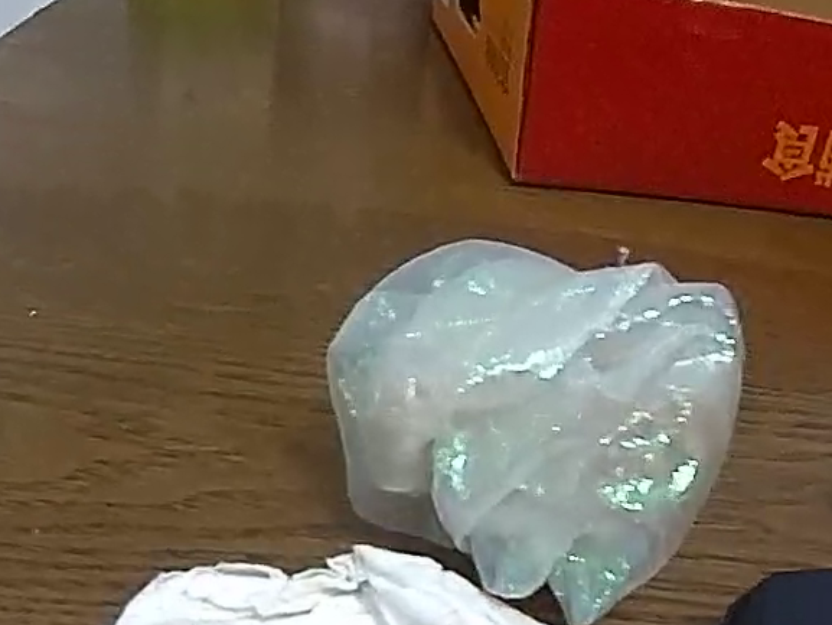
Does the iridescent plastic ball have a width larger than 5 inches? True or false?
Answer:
false
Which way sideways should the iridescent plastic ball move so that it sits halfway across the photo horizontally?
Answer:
left
